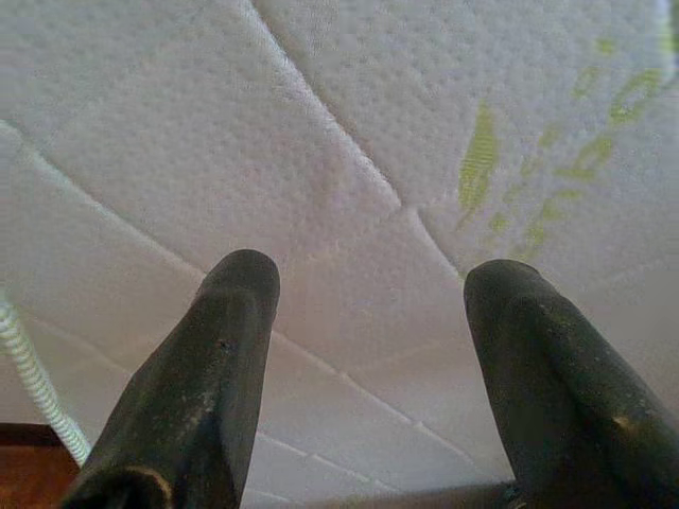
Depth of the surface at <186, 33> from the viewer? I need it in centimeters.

12.0 cm.

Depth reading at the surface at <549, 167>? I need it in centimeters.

15.7 cm.

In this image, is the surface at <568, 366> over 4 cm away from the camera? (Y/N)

Y.

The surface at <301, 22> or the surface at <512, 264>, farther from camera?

The surface at <301, 22>.

